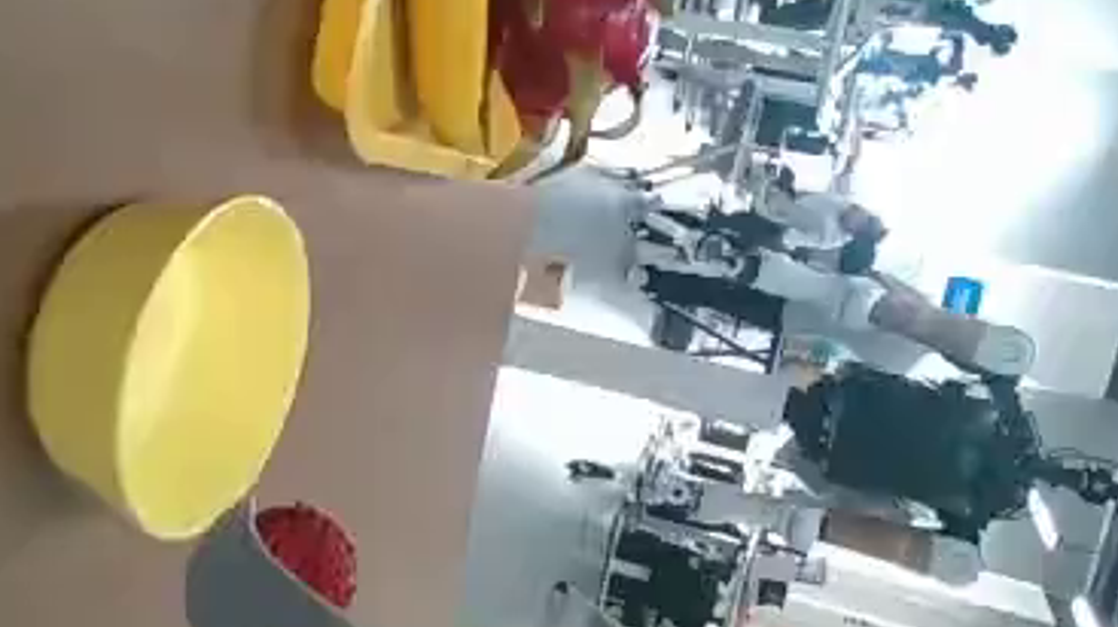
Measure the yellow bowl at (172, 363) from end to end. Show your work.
Real size ~ 11.0 cm
Opposite edges: (167, 205), (167, 540)
Apparent size = 540 - 205 = 335 px
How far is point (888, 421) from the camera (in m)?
2.289
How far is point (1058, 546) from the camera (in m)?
6.216
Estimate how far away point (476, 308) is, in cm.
81.9
